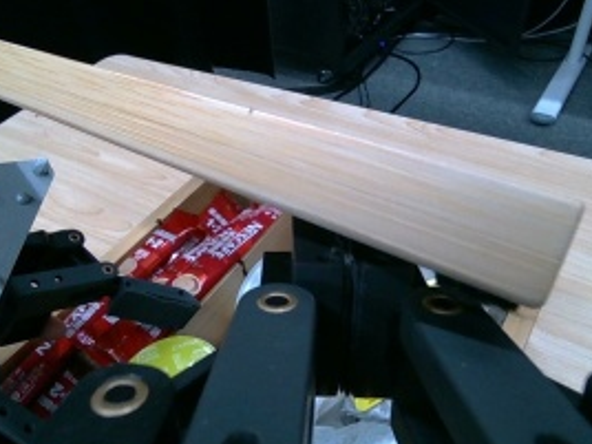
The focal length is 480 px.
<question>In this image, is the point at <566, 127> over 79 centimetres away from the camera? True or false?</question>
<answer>true</answer>
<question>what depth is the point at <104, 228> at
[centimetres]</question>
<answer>That's 41.9 centimetres.</answer>
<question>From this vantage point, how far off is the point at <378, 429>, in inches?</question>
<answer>That's 8.2 inches.</answer>
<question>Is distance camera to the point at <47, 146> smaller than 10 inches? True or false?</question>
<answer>false</answer>
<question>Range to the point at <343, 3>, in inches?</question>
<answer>60.5 inches, roughly.</answer>
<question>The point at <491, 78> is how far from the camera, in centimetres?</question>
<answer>Close to 162.7 centimetres.</answer>
